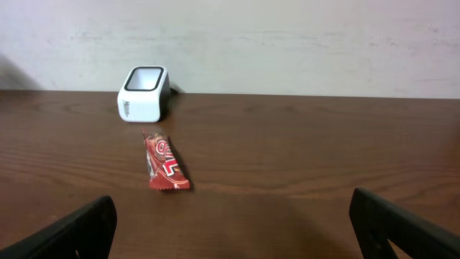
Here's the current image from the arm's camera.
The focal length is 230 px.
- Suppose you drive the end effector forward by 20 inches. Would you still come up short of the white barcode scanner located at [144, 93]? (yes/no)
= no
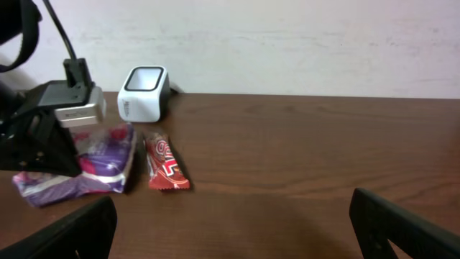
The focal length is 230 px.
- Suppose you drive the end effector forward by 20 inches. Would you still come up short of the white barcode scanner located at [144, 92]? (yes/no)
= no
